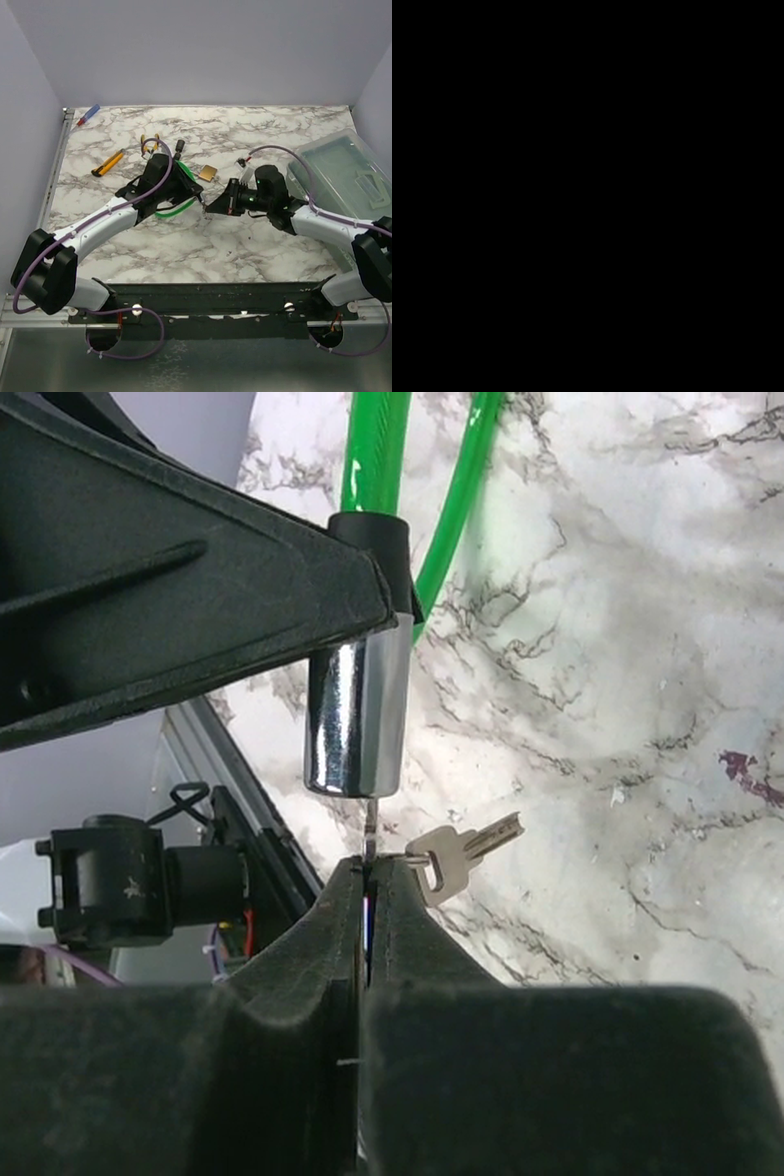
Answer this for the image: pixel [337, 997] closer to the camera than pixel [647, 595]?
Yes.
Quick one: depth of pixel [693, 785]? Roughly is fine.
Around 9 in.
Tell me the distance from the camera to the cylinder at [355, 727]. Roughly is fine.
Around 5 in.
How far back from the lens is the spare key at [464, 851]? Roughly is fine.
Around 6 in.
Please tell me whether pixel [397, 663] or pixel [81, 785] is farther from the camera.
Pixel [81, 785].
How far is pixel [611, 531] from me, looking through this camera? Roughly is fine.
Around 10 in.
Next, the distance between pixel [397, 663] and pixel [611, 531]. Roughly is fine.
Around 6 in.
